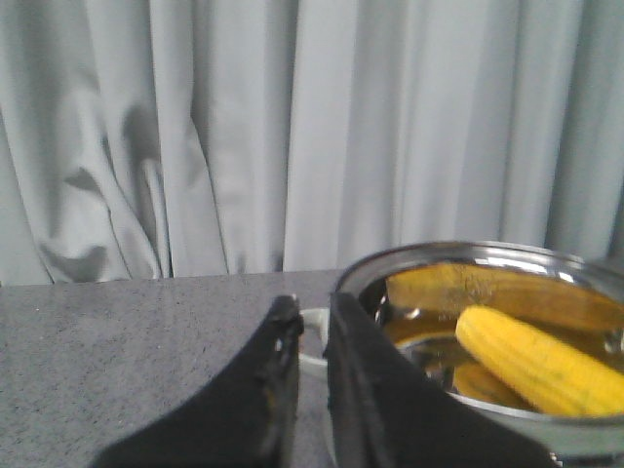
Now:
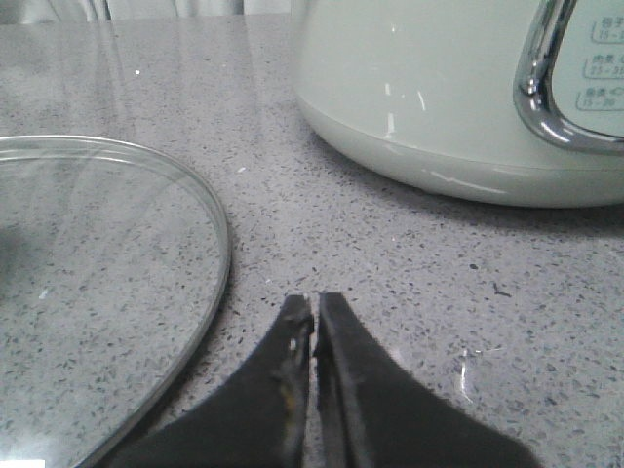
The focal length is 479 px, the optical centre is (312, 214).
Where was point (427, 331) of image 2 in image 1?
out of view
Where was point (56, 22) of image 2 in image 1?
[127, 280]
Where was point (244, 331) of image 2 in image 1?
out of view
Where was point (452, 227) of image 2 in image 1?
out of view
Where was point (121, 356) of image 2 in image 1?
out of view
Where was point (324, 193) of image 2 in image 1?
out of view
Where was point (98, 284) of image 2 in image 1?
out of view
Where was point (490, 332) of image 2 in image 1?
out of view
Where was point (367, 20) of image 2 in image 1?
hidden
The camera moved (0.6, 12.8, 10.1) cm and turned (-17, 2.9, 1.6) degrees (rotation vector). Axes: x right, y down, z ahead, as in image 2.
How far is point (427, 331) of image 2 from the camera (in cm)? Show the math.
In image 1: out of view, so can't triangulate
Depth ≈ 17.7 cm
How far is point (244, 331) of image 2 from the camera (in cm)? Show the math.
In image 1: out of view, so can't triangulate
Depth ≈ 17.8 cm
